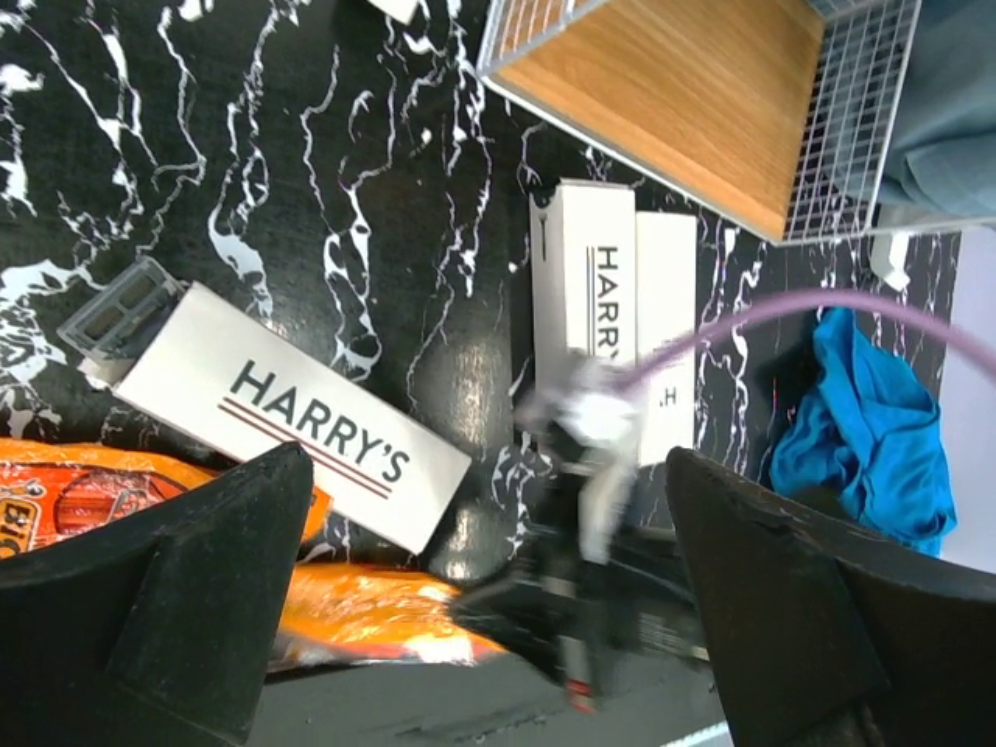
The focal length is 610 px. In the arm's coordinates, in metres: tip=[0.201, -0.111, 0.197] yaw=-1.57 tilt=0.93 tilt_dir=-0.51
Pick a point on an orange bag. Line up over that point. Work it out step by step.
Orange bag: pixel (347, 613)
Going straight down, the gripper lands at: (311, 393)
Error right in the picture ≈ 0.019 m
Error up in the picture ≈ -0.115 m
Picture right, in the arm's axes = (cos(yaw), sin(yaw)) = (cos(-1.57), sin(-1.57)) = (0.001, -1.000)
Picture up, in the arm's axes = (-sin(yaw), cos(yaw)) = (1.000, 0.001)
Move = error right · picture right + error up · picture up = 0.019 · (0.001, -1.000) + (-0.115) · (1.000, 0.001) = (-0.115, -0.019) m
Goal = tip + move = (0.201, -0.111) + (-0.115, -0.019) = (0.086, -0.130) m
Length of the move = √((-0.115)² + (-0.019)²) = 0.117 m
Lined up already (within 0.02 m)? 0.117 ≥ 0.02, so no
